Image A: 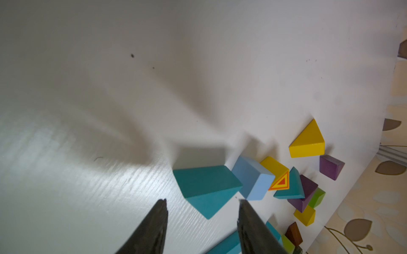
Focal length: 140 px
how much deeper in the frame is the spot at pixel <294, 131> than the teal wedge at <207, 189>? about 8.9 cm
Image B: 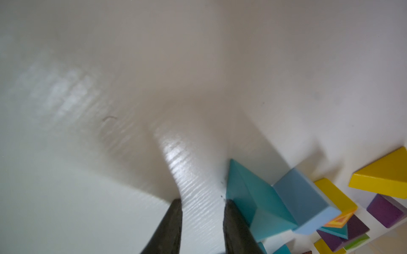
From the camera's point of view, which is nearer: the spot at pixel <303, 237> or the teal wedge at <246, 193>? the teal wedge at <246, 193>
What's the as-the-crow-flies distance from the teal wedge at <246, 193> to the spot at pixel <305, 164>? about 6.8 cm
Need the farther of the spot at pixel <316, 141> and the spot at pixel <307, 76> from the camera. the spot at pixel <316, 141>
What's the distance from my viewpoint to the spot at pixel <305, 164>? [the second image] about 11.3 cm
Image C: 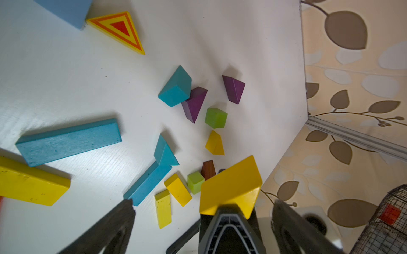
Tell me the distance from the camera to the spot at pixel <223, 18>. about 23.2 cm
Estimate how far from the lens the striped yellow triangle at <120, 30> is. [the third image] about 14.3 cm
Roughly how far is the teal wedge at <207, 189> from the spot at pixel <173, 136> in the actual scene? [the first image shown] about 4.6 cm
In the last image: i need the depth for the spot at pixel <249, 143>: about 43.4 cm
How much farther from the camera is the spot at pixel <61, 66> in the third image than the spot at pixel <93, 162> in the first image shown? 6.0 cm
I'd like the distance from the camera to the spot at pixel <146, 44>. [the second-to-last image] about 4.7 cm
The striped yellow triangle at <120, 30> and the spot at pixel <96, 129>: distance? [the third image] about 11.0 cm
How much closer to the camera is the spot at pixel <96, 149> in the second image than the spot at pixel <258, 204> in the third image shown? 61.6 cm
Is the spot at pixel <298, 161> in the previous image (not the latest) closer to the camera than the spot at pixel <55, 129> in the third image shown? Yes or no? yes
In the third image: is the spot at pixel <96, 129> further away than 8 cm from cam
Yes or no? yes
